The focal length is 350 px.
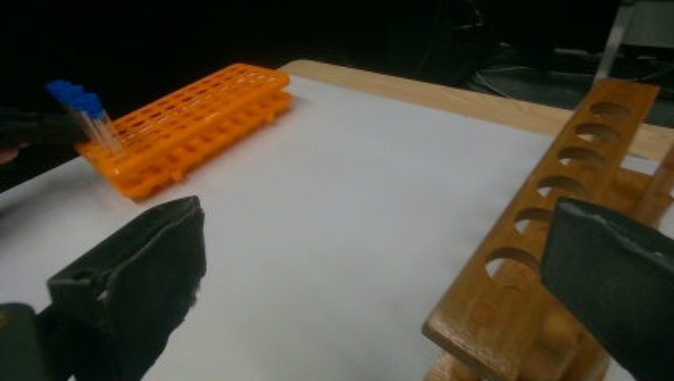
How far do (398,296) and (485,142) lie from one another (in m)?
0.201

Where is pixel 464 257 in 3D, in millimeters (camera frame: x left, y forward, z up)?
(-94, 253, -50)

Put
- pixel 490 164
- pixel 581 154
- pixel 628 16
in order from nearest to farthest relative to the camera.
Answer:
pixel 581 154, pixel 490 164, pixel 628 16

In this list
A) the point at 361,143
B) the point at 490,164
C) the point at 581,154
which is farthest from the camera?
the point at 361,143

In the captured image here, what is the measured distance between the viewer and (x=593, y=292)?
72 millimetres

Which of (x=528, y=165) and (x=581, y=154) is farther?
(x=528, y=165)

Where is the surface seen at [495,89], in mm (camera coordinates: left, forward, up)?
(-768, 1664, 485)

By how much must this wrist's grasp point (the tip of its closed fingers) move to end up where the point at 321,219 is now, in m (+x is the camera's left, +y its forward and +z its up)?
(0.022, 0.194, -0.020)

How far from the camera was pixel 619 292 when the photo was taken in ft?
0.217

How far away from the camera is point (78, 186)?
1.351 ft

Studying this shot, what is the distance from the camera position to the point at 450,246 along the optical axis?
26.2 centimetres

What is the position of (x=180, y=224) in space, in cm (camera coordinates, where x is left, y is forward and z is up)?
(3.4, 7.4, -0.8)

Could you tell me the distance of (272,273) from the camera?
0.885 feet

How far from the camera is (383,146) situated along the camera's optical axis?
375 millimetres

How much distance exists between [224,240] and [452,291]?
21.9cm

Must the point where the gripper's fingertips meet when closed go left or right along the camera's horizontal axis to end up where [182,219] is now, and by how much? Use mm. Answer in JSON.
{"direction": "left", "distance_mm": 43}

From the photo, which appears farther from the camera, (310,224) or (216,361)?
(310,224)

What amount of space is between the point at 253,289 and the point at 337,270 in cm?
6.5

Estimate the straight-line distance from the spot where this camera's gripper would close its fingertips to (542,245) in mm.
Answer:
92

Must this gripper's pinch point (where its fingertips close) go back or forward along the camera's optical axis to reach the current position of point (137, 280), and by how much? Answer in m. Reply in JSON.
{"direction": "back", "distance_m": 0.051}

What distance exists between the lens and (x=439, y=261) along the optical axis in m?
0.254

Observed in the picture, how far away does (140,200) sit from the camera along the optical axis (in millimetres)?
369

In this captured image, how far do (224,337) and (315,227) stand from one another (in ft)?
0.362

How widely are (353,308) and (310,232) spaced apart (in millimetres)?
82

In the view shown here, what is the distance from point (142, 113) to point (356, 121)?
26.9 cm

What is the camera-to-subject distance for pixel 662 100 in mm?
1383

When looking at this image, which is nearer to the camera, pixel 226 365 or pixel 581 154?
pixel 581 154
